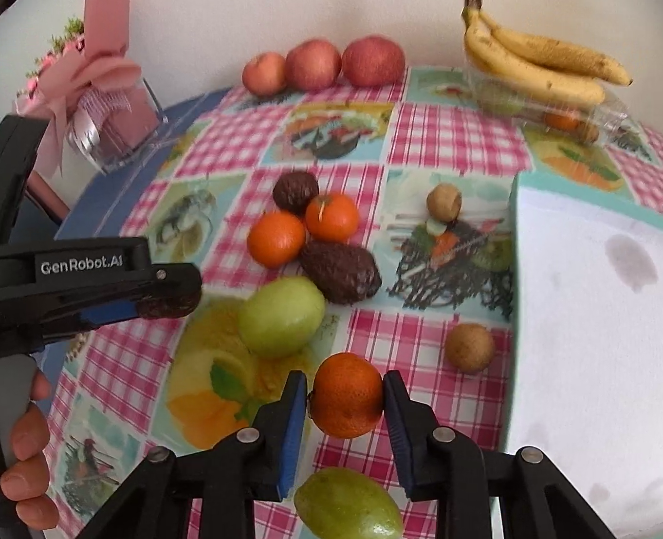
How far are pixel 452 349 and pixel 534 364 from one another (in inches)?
2.08

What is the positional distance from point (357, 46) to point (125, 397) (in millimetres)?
426

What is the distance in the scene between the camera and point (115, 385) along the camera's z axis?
0.607 ft

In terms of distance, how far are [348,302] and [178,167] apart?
29.0 centimetres

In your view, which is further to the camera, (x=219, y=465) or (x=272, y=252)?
(x=272, y=252)

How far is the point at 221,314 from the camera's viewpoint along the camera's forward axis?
19.6 centimetres

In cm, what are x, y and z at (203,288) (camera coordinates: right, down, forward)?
(-9.7, 1.2, 21.2)

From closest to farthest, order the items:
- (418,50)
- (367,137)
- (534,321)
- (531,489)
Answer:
(531,489)
(534,321)
(367,137)
(418,50)

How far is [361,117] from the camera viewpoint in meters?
0.276

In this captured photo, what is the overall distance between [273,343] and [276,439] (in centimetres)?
7.9

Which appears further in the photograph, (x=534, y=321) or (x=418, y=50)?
(x=418, y=50)

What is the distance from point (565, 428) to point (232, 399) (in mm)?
195

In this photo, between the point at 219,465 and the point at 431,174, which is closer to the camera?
the point at 219,465

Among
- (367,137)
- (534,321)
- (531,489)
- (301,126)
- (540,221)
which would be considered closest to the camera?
(531,489)

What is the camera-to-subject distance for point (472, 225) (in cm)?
18.8

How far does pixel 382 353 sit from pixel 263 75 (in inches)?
15.11

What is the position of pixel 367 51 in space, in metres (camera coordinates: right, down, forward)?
(0.039, -0.257, 0.281)

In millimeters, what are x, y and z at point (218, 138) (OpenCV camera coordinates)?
(-138, -164, 323)

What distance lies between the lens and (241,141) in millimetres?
302

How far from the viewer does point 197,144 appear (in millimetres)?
333

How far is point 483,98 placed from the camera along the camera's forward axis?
23.3cm

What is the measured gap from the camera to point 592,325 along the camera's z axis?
0.128 m

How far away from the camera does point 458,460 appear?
0.058 m
